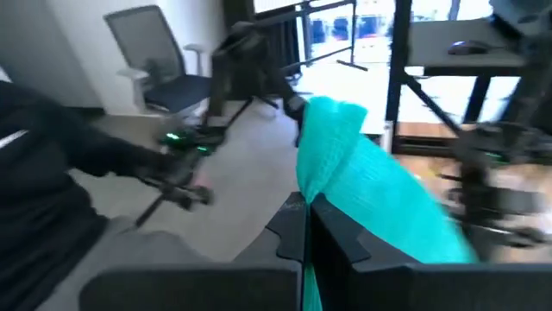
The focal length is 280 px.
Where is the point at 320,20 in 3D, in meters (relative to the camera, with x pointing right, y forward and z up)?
(0.425, 3.047, 1.483)

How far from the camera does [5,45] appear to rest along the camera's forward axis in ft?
9.544

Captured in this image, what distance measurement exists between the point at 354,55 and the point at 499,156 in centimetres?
299.8

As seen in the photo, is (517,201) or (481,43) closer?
(517,201)

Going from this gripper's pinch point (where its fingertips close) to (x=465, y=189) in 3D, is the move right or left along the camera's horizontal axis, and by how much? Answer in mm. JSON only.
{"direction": "right", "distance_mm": 306}

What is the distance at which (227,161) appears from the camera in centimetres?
227.7

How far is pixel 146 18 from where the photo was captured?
2.114 meters

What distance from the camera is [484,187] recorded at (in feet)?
1.495

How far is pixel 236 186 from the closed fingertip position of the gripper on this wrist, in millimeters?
1937

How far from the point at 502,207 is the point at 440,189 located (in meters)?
0.254

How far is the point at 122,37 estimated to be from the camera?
78.83 inches

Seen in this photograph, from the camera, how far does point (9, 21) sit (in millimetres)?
2745

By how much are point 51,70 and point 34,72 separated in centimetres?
22.4

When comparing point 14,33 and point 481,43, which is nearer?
point 481,43

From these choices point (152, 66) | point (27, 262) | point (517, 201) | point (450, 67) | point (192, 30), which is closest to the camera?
point (517, 201)

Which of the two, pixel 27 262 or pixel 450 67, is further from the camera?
pixel 450 67

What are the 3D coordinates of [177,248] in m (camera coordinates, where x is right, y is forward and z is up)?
(-0.259, 0.694, -0.229)

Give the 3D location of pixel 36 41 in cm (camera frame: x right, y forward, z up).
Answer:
(-249.8, 282.9, 117.3)

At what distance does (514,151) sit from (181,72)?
2.480 metres

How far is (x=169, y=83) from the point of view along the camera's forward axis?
2347 millimetres

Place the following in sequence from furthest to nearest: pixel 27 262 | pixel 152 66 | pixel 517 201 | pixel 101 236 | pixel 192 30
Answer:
pixel 192 30 → pixel 152 66 → pixel 101 236 → pixel 27 262 → pixel 517 201

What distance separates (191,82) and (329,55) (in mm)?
1670

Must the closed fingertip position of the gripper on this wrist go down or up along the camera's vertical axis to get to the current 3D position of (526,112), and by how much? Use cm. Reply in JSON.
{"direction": "up", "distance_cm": 9.3}

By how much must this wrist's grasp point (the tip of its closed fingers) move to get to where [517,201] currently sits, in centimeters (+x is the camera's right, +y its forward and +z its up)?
(34.0, 30.2, -4.9)

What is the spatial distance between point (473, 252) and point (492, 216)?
0.213 feet

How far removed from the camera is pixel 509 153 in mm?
469

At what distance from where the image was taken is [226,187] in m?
2.007
